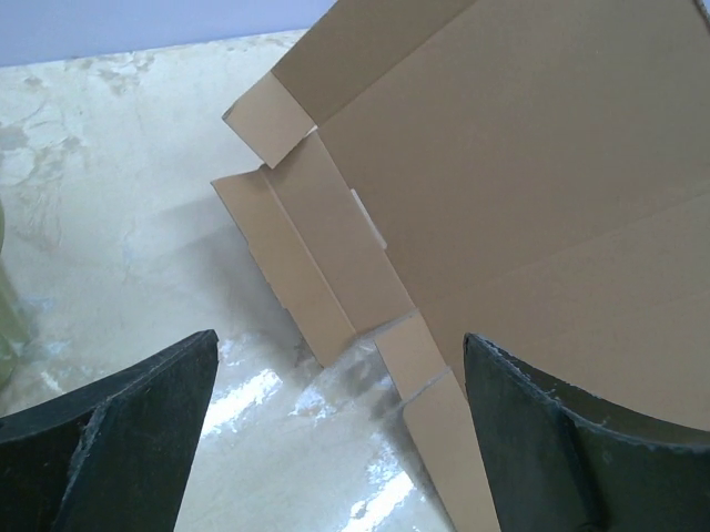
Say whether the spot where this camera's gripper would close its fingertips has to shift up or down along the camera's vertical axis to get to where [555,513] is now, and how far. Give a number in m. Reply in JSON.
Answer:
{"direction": "down", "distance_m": 0.021}

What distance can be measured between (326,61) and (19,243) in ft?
0.948

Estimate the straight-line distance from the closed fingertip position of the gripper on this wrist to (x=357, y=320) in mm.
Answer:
230

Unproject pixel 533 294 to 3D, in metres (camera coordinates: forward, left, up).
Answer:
(0.319, -0.127, -0.018)

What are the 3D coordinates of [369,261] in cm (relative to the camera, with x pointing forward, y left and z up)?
(36.7, -0.7, 0.7)

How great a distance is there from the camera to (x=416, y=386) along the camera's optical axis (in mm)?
362

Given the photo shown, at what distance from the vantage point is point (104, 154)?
0.413 meters

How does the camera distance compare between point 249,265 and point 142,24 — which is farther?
point 142,24

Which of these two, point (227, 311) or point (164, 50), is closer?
point (227, 311)

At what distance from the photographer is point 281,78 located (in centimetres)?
34.6

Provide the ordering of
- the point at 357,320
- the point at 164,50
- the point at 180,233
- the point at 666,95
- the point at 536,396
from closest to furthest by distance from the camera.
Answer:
the point at 536,396
the point at 666,95
the point at 357,320
the point at 180,233
the point at 164,50

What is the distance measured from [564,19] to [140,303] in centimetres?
37.5

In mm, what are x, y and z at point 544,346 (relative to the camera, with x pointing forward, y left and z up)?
(327, -138, -58)

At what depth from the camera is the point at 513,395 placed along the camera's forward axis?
0.330ft

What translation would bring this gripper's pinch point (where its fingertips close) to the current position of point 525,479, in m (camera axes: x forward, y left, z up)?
(-0.055, -0.044, -0.021)

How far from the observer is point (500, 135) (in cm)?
29.7

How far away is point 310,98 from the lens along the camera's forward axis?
13.72 inches

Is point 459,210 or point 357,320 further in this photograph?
point 357,320

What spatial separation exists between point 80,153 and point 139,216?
85 mm

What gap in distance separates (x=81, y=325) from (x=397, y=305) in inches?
10.07

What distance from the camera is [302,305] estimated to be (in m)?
0.349

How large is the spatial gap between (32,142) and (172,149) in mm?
118

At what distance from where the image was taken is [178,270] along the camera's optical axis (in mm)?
390

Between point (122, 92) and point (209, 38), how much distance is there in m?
0.145

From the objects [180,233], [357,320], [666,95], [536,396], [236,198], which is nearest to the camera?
[536,396]

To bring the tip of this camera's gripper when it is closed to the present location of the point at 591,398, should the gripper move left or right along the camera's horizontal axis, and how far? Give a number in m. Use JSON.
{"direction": "right", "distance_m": 0.056}

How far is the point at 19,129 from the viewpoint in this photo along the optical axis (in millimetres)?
392
